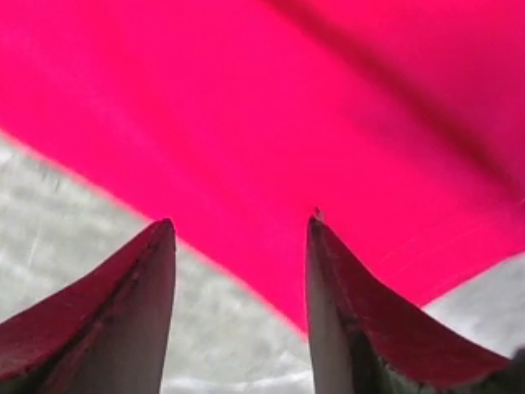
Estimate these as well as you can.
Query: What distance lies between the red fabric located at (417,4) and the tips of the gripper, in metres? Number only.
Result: 0.073
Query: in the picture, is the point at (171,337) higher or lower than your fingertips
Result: lower
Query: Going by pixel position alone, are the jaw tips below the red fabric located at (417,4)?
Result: yes
